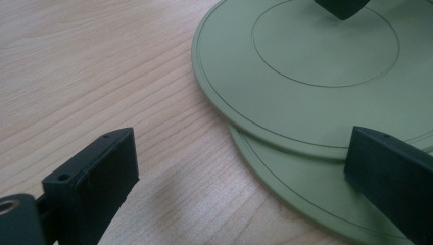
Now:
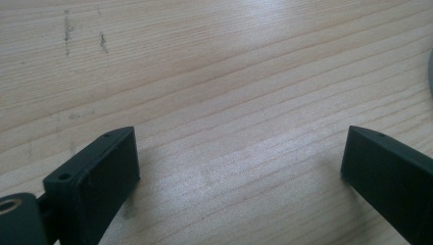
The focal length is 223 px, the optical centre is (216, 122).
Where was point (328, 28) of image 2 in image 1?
[149, 61]
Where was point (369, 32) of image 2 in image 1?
[184, 56]
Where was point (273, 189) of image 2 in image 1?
hidden
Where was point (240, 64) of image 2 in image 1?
[65, 115]
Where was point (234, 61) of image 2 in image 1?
[60, 113]
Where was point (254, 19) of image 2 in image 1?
[86, 70]
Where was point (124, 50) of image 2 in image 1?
out of view
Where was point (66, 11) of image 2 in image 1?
out of view
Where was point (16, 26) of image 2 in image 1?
out of view
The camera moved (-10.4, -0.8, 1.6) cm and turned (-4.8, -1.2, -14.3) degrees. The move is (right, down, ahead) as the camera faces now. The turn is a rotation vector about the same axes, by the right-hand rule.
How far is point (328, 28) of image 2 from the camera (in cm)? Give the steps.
Match in image 1: (149, 61)
Lens distortion: small
With the camera's turn undone = (149, 61) rotated by (4.8, 1.2, 14.3) degrees = (172, 26)
Disparity in x = 172 − 328 = -156 px
Pixels from centre = 172 − 216 = -44 px
Depth = (focal length × move right − pixels from centre × move ahead) / disparity = (223 × (-10.4) − (-44) × 1.6) / (-156) = (-2319.2 − (-70.4)) / (-156) = -2248.8 / (-156) = 14.4 cm
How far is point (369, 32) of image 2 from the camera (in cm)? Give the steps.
Match in image 1: (184, 56)
Lens distortion: small
With the camera's turn undone = (184, 56) rotated by (4.8, 1.2, 14.3) degrees = (208, 30)
Disparity in x = 208 − 369 = -161 px
Pixels from centre = 208 − 216 = -8 px
Depth = (focal length × move right − pixels from centre × move ahead) / disparity = (223 × (-10.4) − (-8) × 1.6) / (-161) = (-2319.2 − (-12.8)) / (-161) = -2306.4 / (-161) = 14.3 cm
